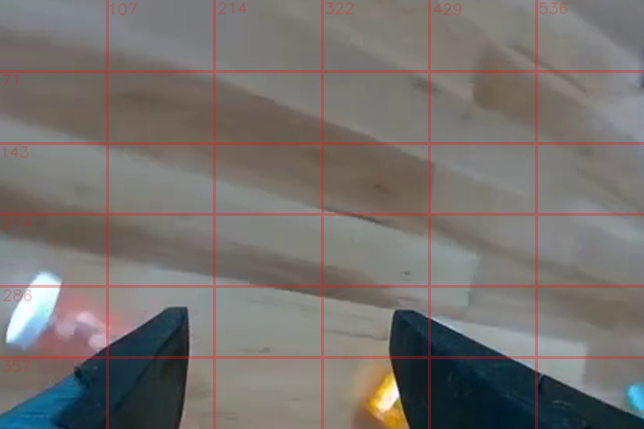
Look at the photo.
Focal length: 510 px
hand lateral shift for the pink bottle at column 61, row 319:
left 0.088 meters
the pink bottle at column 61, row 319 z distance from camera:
0.207 meters
